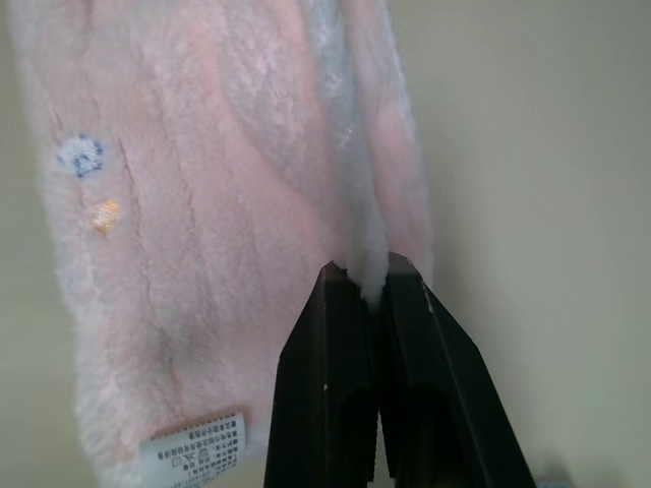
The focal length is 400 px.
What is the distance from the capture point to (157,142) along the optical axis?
11.6cm

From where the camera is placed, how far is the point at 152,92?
0.385 ft

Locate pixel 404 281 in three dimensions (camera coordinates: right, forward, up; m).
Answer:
(0.015, 0.073, -0.007)

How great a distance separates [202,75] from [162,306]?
0.218 feet

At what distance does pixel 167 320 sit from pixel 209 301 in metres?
0.01

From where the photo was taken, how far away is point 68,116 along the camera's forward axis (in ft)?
0.39

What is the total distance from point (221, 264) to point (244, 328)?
19 mm

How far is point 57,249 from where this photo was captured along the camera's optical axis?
0.380 feet

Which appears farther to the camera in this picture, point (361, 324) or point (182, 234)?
point (182, 234)

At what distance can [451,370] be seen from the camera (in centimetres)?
6.2

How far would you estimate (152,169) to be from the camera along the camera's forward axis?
115 mm

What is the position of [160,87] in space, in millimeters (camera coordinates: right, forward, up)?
(-47, 117, 46)

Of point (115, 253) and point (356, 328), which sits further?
point (115, 253)

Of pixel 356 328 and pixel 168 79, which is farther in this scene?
pixel 168 79

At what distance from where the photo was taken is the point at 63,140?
117 mm

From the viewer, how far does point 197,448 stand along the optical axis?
0.11 metres

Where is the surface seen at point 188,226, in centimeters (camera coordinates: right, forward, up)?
(-3.7, 11.3, 0.5)

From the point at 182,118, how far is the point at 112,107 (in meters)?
0.02

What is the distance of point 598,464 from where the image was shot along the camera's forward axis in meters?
0.18

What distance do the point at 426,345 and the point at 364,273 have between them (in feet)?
0.06
